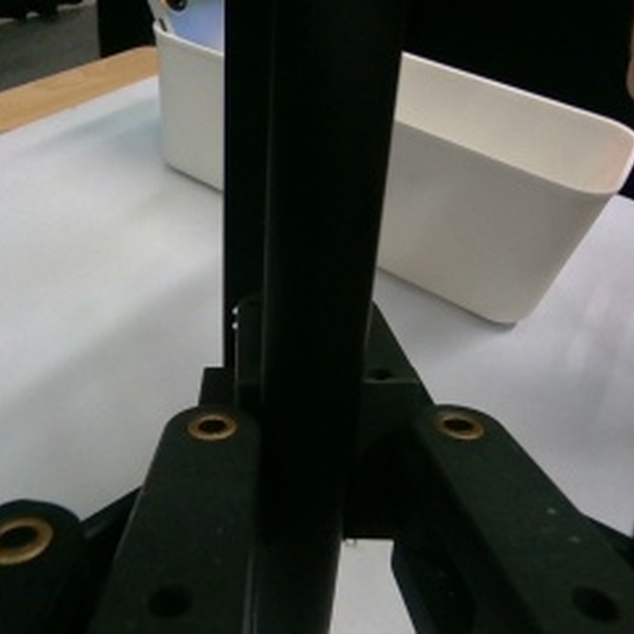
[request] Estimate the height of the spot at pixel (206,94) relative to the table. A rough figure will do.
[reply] 70 mm
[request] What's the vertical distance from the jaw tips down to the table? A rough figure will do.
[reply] 134 mm
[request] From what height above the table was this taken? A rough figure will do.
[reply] 216 mm
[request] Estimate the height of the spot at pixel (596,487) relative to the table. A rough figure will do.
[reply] 0 mm
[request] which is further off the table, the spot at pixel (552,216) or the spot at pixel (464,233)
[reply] The spot at pixel (552,216)
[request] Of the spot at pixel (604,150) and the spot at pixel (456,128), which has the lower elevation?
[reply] The spot at pixel (456,128)
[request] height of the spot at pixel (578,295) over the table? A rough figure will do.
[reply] 0 mm
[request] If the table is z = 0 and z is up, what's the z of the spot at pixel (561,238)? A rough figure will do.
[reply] 68 mm
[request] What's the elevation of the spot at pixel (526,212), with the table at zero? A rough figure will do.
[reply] 76 mm
